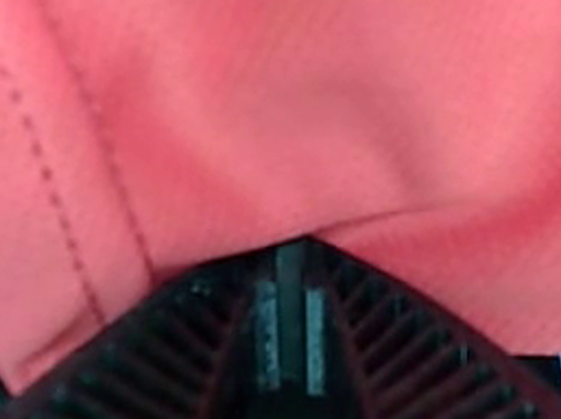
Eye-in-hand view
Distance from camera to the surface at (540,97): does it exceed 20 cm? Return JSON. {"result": false}
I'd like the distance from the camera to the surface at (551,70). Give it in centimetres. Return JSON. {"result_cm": 11.1}
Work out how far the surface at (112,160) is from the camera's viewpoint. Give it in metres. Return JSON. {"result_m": 0.114}
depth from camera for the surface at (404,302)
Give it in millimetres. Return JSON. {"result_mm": 109}
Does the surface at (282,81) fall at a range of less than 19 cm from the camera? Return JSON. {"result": true}
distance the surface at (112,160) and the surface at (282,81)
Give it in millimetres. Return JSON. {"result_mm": 21}
